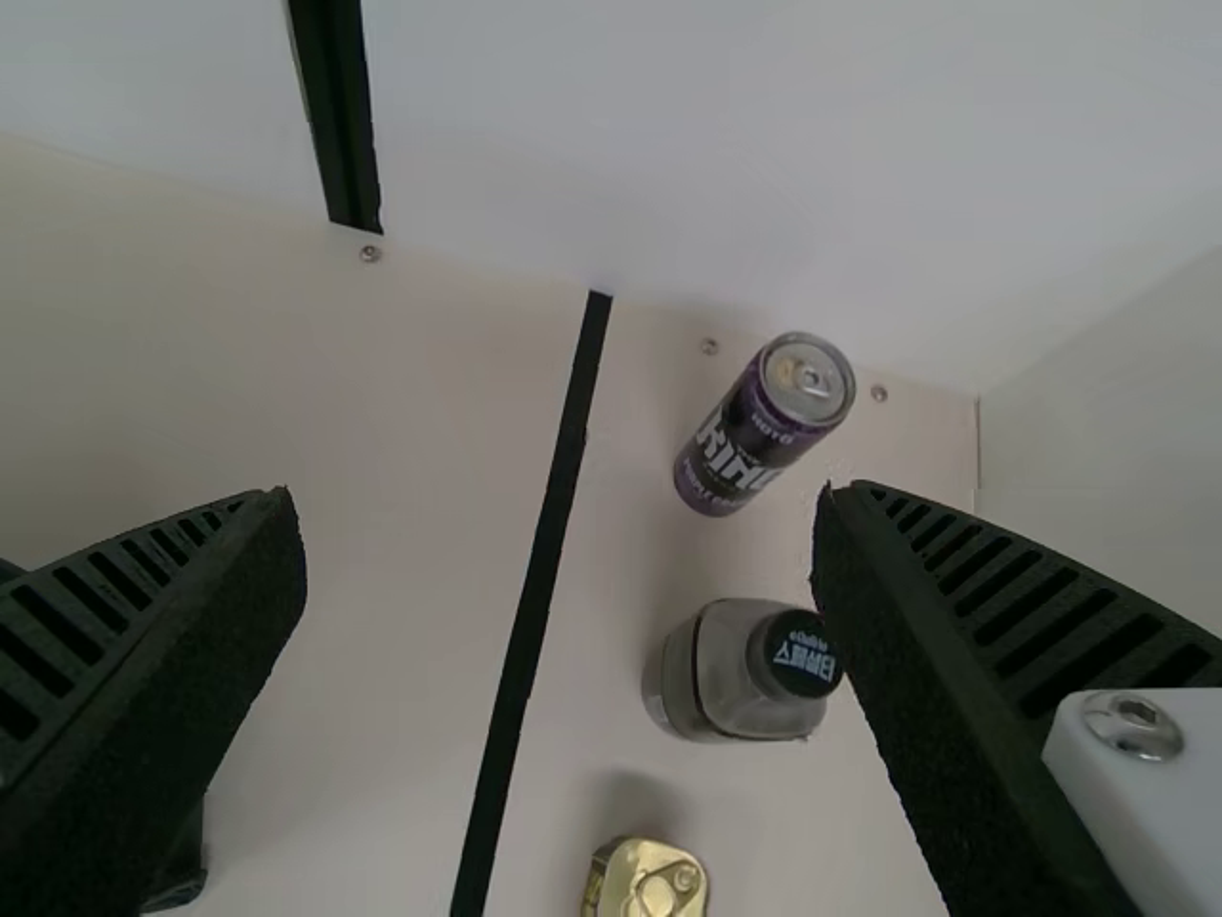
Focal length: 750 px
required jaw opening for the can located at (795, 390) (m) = 0.052
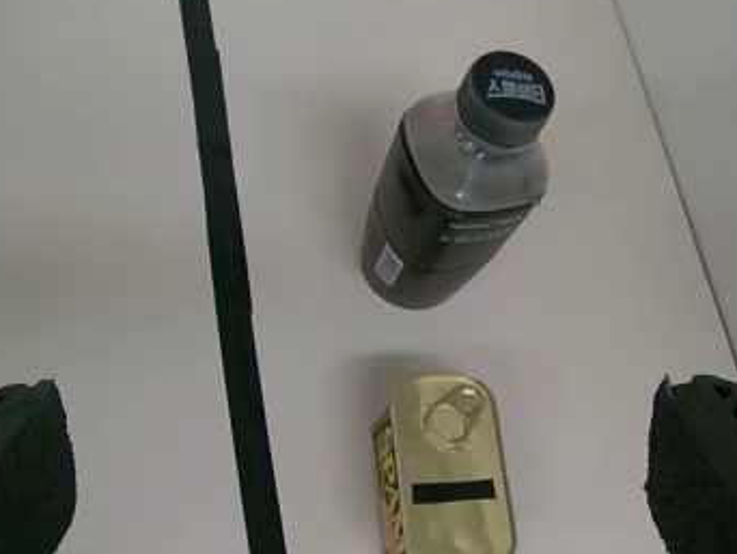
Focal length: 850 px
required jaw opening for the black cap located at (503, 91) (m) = 0.039
